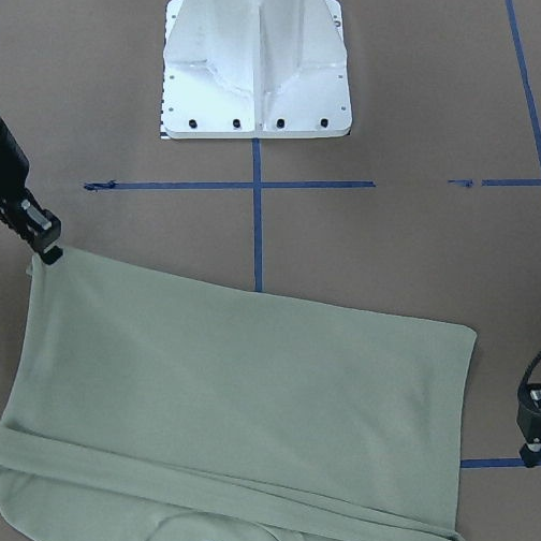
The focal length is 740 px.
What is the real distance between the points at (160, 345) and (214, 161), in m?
0.289
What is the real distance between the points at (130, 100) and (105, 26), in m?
0.155
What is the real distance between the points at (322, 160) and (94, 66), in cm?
36.6
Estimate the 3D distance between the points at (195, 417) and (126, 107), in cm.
48.5
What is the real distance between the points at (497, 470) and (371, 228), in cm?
35.4
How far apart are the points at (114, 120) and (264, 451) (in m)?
0.532
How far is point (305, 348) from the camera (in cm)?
88.8
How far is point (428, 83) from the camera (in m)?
1.086
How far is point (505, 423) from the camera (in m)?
0.873
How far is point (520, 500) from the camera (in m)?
0.835
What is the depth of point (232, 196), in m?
0.989
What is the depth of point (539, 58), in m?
1.121
